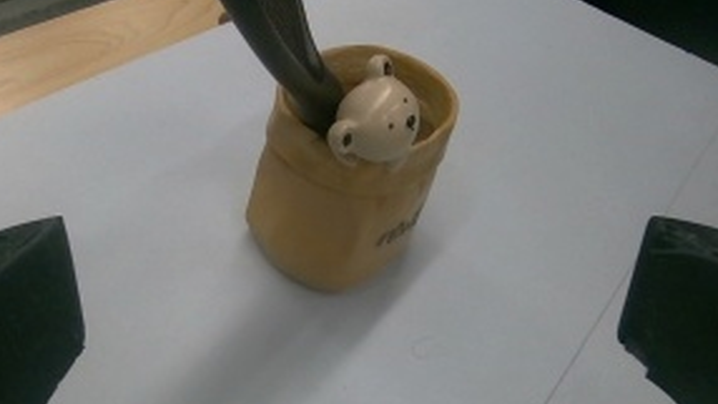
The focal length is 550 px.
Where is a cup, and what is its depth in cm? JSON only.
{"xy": [332, 212], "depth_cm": 21.2}
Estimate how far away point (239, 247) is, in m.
0.260
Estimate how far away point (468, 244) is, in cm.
28.3
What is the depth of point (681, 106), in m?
0.399
